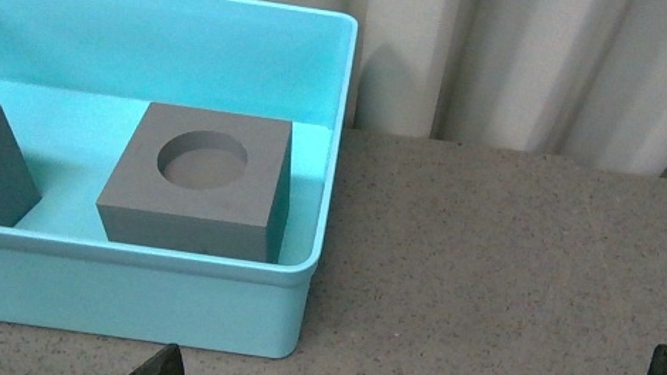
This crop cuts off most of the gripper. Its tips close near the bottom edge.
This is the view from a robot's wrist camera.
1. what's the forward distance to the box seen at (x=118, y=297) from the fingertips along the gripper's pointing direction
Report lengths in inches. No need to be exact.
6
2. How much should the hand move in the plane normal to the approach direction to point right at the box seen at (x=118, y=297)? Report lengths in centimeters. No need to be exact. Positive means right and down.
[-13, 10]
